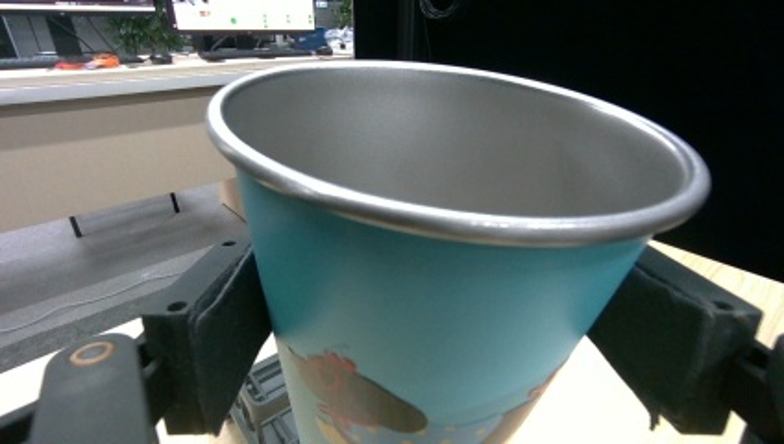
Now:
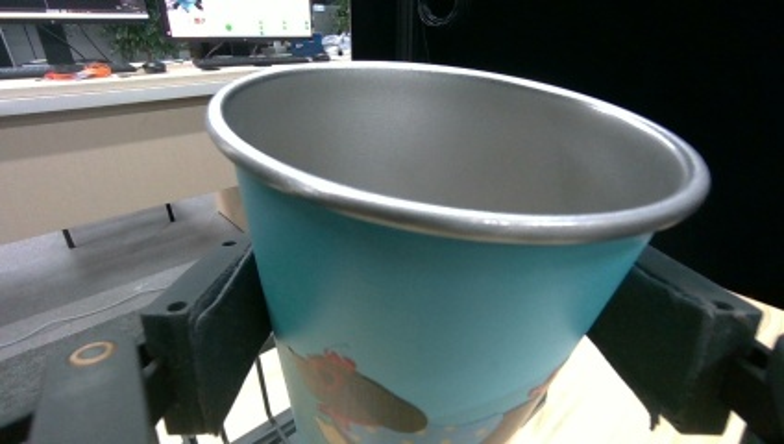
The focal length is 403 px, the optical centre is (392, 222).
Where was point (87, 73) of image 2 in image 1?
[96, 63]
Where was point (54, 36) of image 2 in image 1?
[64, 28]
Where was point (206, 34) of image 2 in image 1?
[211, 26]
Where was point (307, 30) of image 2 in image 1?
[311, 24]
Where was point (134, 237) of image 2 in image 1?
[139, 227]
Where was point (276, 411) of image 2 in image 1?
hidden
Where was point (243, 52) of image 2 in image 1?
[247, 45]
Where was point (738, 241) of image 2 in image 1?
[725, 222]
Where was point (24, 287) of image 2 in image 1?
[34, 274]
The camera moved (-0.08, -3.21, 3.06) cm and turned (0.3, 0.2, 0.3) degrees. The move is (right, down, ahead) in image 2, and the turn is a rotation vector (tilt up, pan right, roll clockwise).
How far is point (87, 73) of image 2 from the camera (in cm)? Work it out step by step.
Match in image 1: (96, 63)
Lens distortion: small
With the camera's turn undone = (96, 63) rotated by (-0.3, -0.2, -0.3) degrees = (94, 67)
Disparity in x = 94 − 87 = 7 px, too small to triangulate
Depth ≈ 125.0 cm
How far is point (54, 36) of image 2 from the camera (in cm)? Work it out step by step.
Match in image 1: (64, 28)
Lens distortion: small
With the camera's turn undone = (64, 28) rotated by (-0.3, -0.2, -0.3) degrees = (61, 32)
Disparity in x = 61 − 54 = 7 px, too small to triangulate
Depth ≈ 141.1 cm
